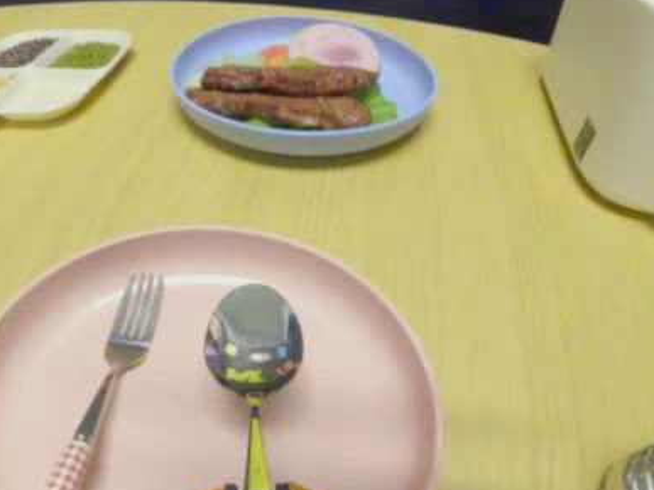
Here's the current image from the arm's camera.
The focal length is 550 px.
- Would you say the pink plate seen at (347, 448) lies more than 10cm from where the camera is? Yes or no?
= Yes.
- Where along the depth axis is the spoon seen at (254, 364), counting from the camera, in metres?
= 0.176
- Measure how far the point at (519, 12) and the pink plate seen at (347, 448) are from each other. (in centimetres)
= 65.9
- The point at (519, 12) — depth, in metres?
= 0.627
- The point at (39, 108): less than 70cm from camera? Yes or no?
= Yes.
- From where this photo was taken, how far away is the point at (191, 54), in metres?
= 0.401
